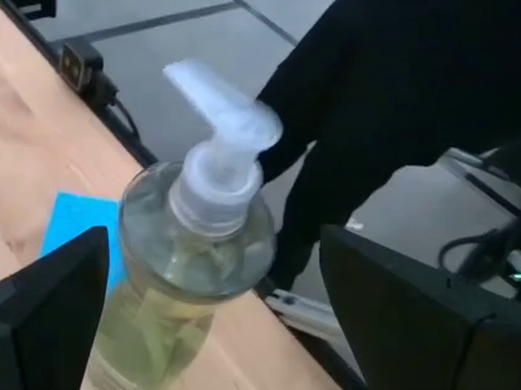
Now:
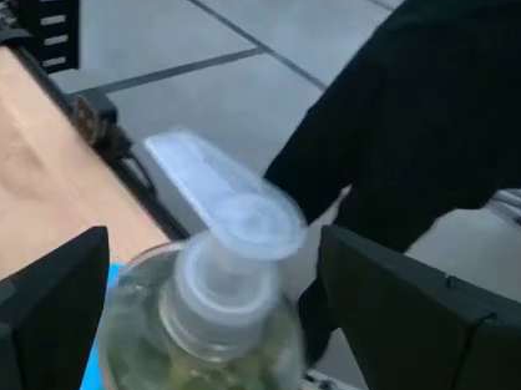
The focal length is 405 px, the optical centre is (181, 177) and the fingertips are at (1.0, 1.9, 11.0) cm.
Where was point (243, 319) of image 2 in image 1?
[235, 200]
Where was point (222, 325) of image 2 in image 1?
[219, 204]
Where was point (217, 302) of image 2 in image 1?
[216, 188]
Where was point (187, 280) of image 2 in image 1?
[194, 173]
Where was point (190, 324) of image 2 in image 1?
[194, 205]
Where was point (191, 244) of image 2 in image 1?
[194, 150]
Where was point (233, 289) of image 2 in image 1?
[228, 180]
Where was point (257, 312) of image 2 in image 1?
[245, 195]
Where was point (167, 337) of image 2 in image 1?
[174, 222]
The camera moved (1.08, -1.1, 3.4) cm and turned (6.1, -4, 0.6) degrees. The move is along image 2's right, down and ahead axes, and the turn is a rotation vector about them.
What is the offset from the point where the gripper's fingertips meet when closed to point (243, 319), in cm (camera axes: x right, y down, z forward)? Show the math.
Match in image 1: (235, 200)
Lens distortion: small
Without the rotation = (235, 200) rotated by (-6.1, 4, -0.6) degrees = (265, 244)
Shift in y = 244 - 319 = -75 px
Pixels from centre = 244 - 177 = 67 px
Depth = (focal length · move down - pixels from centre · move ahead) / shift = (405 · (-1.1) - 67 · 3.4) / (-75) = (-445.5 - 227.8) / (-75) = -673.3 / (-75) = 9.0 cm
Right of the camera = (x - centre x) · depth / focal length = (243 - 181) · 9.0 / 405 = 1.4 cm
Down from the camera = (y - centre y) · depth / focal length = (319 - 177) · 9.0 / 405 = 3.2 cm
From the fingertips = (right, down, depth) - fingertips = (1.4, 3.2, 9.0) - (1.0, 1.9, 11.0) = (0.4, 1.3, -2.0) cm
Between the fingers? yes
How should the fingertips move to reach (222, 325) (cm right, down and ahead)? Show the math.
Match in image 1: (219, 204)
Lens distortion: small
Without the rotation = (219, 204) rotated by (-6.1, 4, -0.6) degrees = (249, 248)
Shift in y = 248 - 325 = -77 px
Pixels from centre = 248 - 177 = 71 px
Depth = (focal length · move down - pixels from centre · move ahead) / shift = (405 · (-1.1) - 71 · 3.4) / (-77) = (-445.5 - 241.4) / (-77) = -686.9 / (-77) = 8.9 cm
Right of the camera = (x - centre x) · depth / focal length = (222 - 181) · 8.9 / 405 = 0.9 cm
Down from the camera = (y - centre y) · depth / focal length = (325 - 177) · 8.9 / 405 = 3.3 cm
From the fingertips = (right, down, depth) - fingertips = (0.9, 3.3, 8.9) - (1.0, 1.9, 11.0) = (-0.1, 1.4, -2.1) cm
Between the fingers? yes
